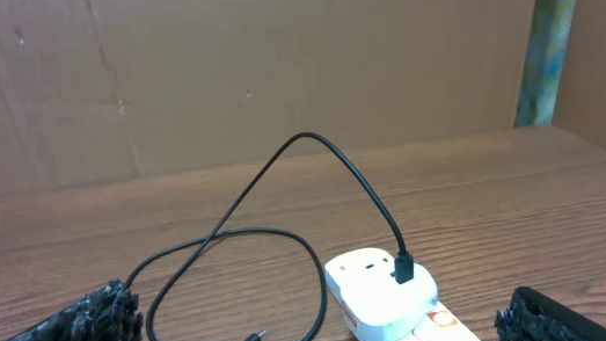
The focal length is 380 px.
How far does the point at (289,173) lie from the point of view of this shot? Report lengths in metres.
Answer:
0.575 m
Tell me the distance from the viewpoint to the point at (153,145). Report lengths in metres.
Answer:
0.603 m
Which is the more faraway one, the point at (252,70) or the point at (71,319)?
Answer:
the point at (252,70)
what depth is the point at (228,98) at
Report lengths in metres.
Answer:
0.584 m
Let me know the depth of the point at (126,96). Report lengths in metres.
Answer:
0.570 m
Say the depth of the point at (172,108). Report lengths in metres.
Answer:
0.583 m
